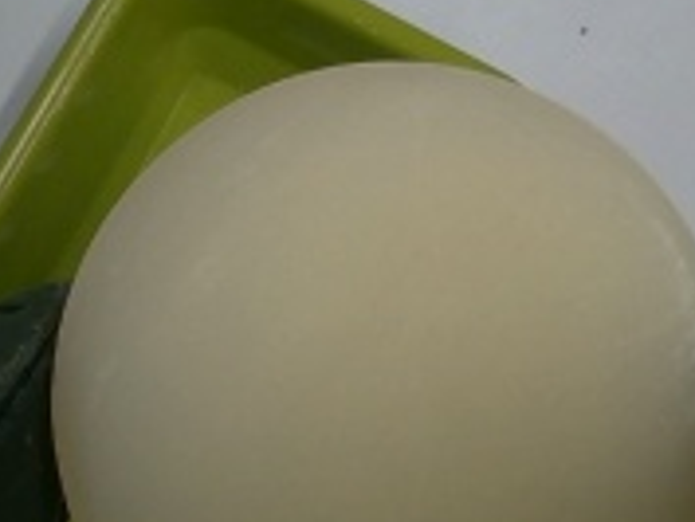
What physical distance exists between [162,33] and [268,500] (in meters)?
0.117

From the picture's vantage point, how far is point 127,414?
0.245ft

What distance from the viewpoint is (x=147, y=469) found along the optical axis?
74 millimetres

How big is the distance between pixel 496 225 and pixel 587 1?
0.490 feet

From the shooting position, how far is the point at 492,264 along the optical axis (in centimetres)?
7.3

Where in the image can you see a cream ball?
(394, 402)

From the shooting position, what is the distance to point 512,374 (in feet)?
0.239

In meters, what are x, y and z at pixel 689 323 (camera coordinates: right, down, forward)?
(0.030, 0.006, 0.077)

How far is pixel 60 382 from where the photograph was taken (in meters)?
0.079

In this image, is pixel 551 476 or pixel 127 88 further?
pixel 127 88

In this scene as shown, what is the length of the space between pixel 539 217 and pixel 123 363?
3.9cm

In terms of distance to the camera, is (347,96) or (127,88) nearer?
(347,96)

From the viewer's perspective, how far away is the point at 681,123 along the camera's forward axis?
20.3 cm

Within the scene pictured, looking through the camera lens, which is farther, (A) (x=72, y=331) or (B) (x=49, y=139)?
(B) (x=49, y=139)

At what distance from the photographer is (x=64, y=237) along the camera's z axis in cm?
16.3

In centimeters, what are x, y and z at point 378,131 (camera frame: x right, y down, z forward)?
(0.3, -1.1, 7.6)

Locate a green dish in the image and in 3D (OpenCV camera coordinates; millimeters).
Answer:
(56, 182), at (-53, -14, 152)

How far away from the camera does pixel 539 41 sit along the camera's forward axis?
0.660 feet
